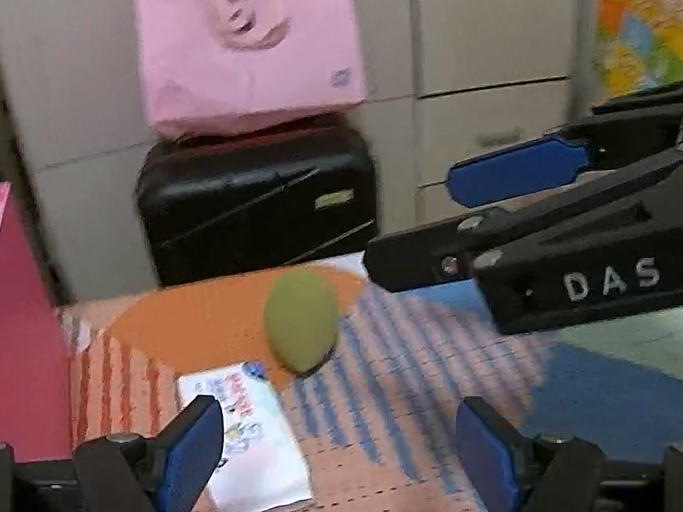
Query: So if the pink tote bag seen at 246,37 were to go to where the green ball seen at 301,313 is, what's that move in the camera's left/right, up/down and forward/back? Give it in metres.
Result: 0.106 m to the right, 0.349 m down, 0.508 m back
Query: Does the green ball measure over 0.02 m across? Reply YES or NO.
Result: YES
